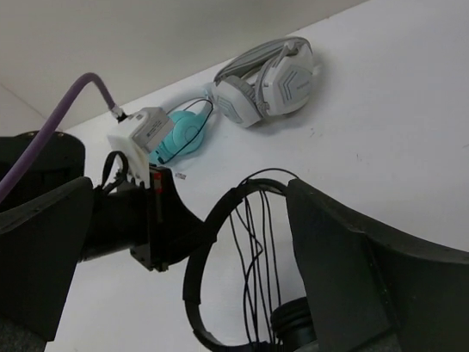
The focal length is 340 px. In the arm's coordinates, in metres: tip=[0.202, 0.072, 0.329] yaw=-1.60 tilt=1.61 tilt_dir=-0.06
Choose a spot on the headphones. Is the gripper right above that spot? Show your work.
Headphones: at (282, 64)
Where the gripper would land: (371, 339)
Gap right in the image ≈ 0.009 m, ignoring height (the point only appears left of the landing spot because of the viewpoint)
Gap up in the image ≈ 0.365 m
Image right, in the arm's axes = (cos(yaw), sin(yaw)) = (cos(-1.60), sin(-1.60)) = (-0.029, -1.000)
Image up, in the arm's axes = (-sin(yaw), cos(yaw)) = (1.000, -0.029)
Move = gap right × image right + gap up × image up = 0.009 × (-0.029, -1.000) + 0.365 × (1.000, -0.029) = (0.365, -0.020) m
Goal = tip + move = (0.202, 0.072) + (0.365, -0.020) = (0.567, 0.052) m
Distance to move = √(0.365² + (-0.020)²) = 0.366 m
Lined up (within 0.02 m)? 0.366 ≥ 0.02, so no
